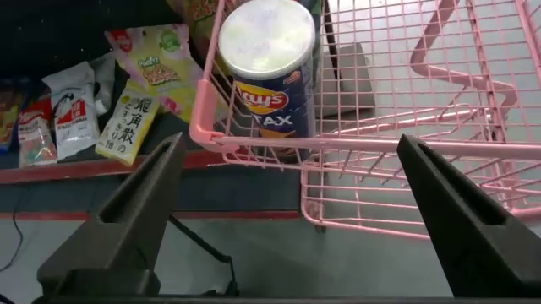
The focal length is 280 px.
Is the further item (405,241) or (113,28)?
(405,241)

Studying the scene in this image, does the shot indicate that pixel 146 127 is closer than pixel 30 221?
Yes

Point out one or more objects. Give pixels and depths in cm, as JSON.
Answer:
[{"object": "blue can", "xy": [266, 72], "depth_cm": 18.8}]

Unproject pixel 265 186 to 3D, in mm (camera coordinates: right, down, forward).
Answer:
(-11, 110, 908)

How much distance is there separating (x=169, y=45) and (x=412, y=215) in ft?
2.682

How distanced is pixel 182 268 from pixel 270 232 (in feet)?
1.188

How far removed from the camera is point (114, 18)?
63.0 cm

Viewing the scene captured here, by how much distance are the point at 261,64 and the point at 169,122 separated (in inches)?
18.49

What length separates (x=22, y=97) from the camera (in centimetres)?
78.8

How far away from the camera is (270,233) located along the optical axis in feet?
3.110

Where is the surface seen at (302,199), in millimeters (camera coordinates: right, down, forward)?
(102, 142, 837)

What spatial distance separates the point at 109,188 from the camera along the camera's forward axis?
112.0 centimetres

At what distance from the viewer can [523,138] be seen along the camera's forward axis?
84.0cm

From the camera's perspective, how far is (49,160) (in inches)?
27.11

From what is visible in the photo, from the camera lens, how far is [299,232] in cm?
91.9

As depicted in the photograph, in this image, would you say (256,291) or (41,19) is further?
(256,291)

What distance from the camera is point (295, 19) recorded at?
0.195 metres

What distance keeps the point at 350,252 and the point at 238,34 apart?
80.7 cm
